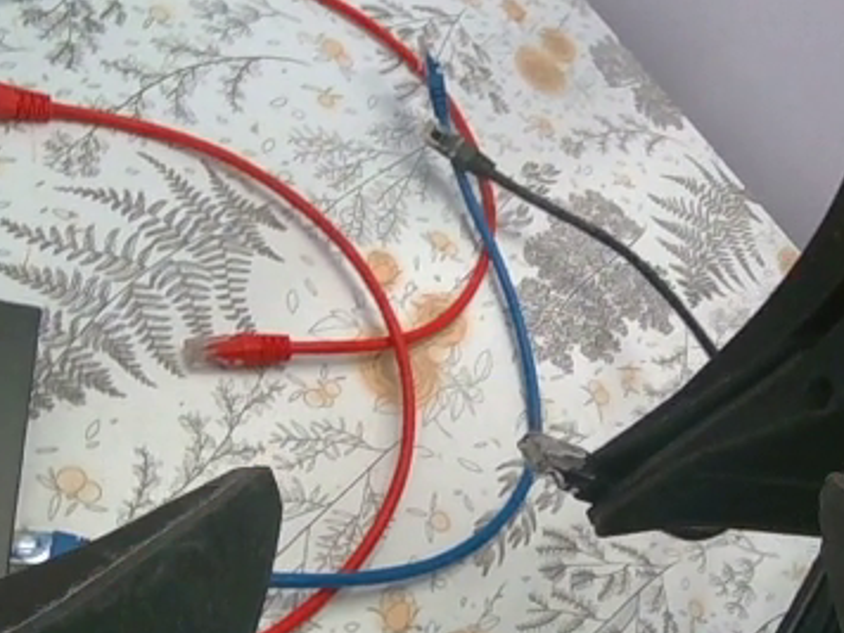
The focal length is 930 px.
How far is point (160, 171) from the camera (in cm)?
41.7
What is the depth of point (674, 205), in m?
0.643
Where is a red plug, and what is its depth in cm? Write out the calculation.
Position in the image: (245, 352)
Opposite edges: (186, 350), (292, 350)
Apparent size = 292 - 186 = 106 px
Actual size: about 4.3 cm
Depth = focal length * actual size / apparent size = 930 * 4.3 / 106 = 37.7 cm
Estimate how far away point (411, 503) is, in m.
0.411
